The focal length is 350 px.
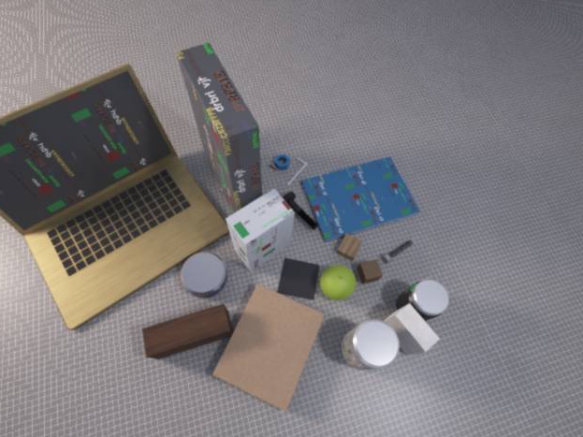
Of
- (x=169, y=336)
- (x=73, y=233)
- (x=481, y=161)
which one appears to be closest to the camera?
(x=169, y=336)

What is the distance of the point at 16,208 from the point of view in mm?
668

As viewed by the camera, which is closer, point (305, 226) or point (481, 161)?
point (305, 226)

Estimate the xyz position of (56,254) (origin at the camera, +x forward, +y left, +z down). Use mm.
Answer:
(689, 459, 70)

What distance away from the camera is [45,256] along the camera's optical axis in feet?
2.250

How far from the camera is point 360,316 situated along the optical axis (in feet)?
2.229

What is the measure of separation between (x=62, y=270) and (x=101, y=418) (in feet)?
0.912

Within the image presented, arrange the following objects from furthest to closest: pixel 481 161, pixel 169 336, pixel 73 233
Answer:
1. pixel 481 161
2. pixel 73 233
3. pixel 169 336

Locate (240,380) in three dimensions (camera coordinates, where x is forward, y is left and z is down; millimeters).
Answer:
(592, 85, 272)

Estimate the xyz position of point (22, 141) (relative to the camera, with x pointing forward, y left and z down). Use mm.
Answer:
(620, 472, -135)

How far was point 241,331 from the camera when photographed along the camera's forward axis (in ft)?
2.052

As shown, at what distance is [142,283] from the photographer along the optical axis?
67.4 centimetres

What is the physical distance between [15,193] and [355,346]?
0.669m

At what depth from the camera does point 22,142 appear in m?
0.620

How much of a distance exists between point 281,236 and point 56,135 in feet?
1.478

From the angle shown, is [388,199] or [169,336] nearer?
[169,336]

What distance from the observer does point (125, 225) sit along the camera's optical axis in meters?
0.722

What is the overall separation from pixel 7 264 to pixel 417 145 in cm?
92.2

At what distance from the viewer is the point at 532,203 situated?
2.649 ft

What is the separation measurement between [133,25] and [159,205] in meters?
0.593

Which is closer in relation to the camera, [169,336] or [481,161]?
[169,336]

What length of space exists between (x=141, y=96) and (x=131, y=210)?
0.753 feet

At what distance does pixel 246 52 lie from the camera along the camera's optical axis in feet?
3.169
